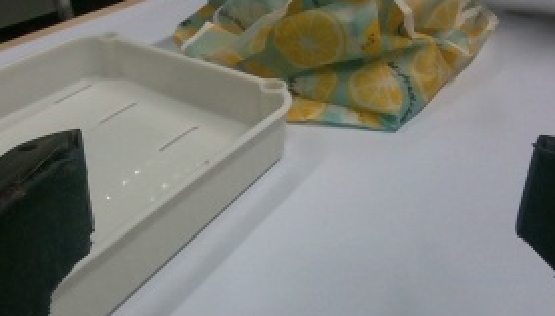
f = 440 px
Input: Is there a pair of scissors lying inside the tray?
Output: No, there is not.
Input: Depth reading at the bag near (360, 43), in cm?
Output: About 29.4cm
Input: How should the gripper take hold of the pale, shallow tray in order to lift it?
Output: It should grasp the tray firmly by its raised rim and keep it level while lifting.
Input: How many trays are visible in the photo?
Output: There is one tray visible.
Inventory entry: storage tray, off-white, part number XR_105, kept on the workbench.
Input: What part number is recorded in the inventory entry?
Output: XR_105
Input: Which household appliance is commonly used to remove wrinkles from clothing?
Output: An iron
